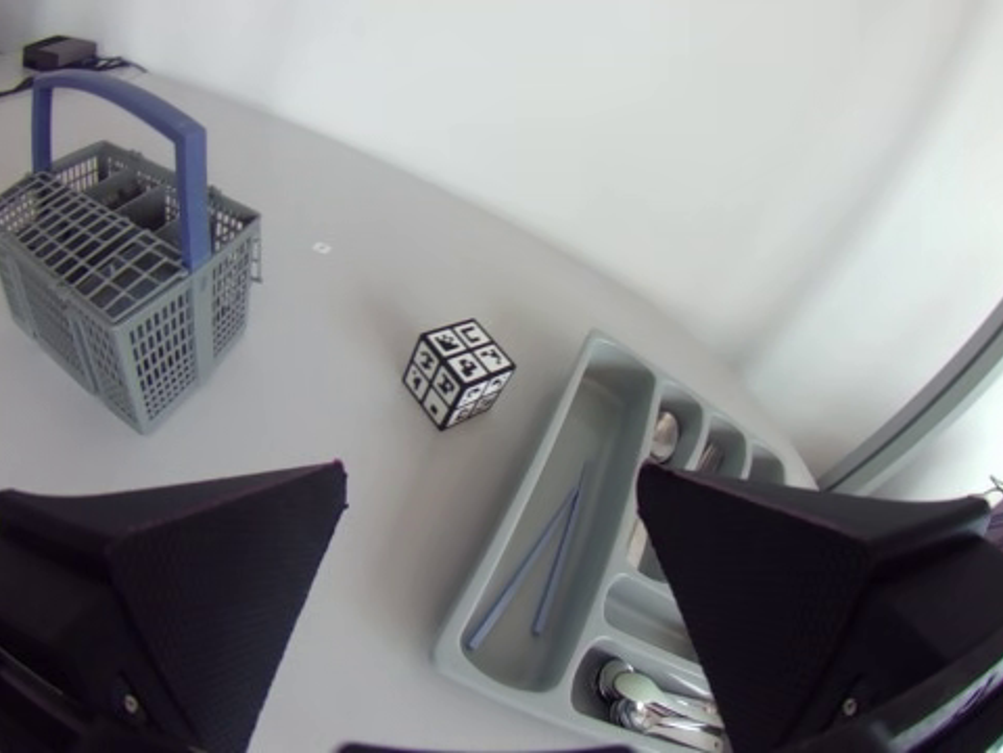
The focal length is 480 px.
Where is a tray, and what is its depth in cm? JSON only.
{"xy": [607, 438], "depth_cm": 46.6}
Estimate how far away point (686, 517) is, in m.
0.089
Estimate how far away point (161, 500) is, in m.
0.058
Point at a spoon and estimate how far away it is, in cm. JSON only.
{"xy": [634, 718], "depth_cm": 25.1}
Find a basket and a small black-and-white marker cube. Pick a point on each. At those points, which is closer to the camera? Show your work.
Basket: at (124, 295), depth ≈ 21.1 cm
Small black-and-white marker cube: at (458, 373), depth ≈ 36.3 cm
Depths: 21.1 < 36.3
Closer: basket
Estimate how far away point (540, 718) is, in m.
0.251
